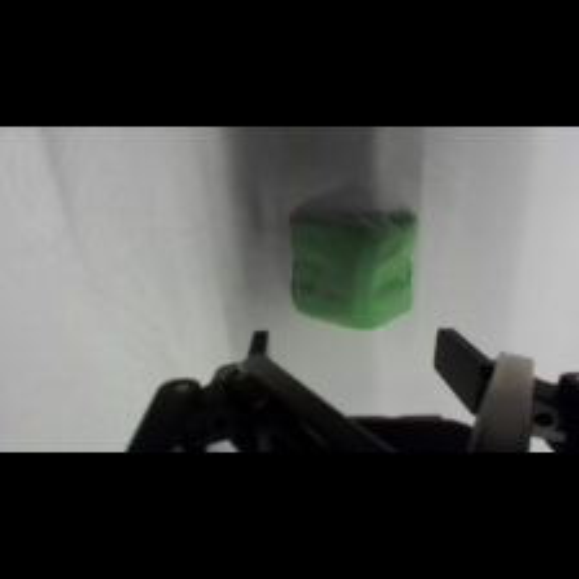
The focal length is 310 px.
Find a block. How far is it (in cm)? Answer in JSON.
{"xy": [352, 267], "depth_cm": 21.3}
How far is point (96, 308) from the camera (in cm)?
25.4
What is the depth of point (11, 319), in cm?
25.2
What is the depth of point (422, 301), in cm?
26.6
